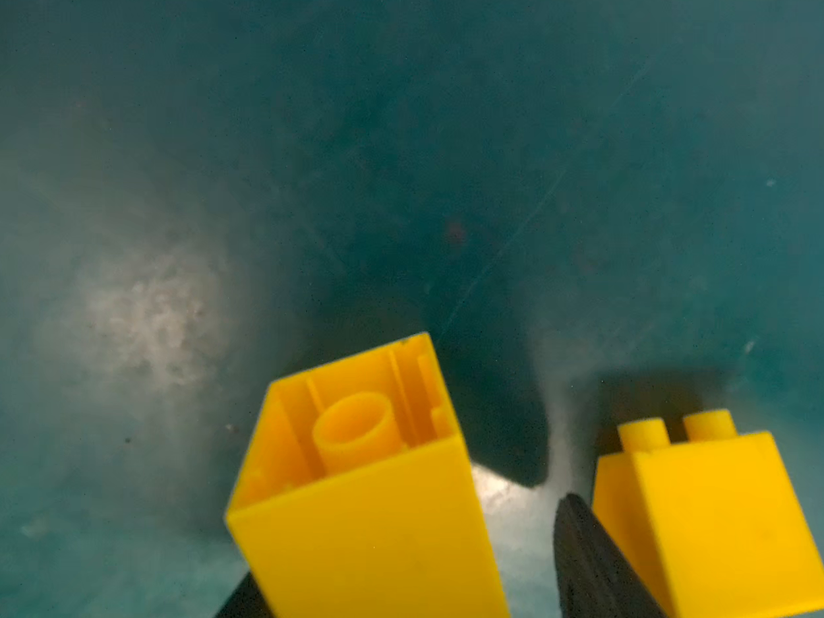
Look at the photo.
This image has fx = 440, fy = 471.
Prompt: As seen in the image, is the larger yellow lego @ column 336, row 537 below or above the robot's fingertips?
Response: below

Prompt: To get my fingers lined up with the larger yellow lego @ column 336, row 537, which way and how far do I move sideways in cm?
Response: 1.3 centimetres to the left

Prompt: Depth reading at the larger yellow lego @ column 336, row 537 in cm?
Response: 5.8 centimetres

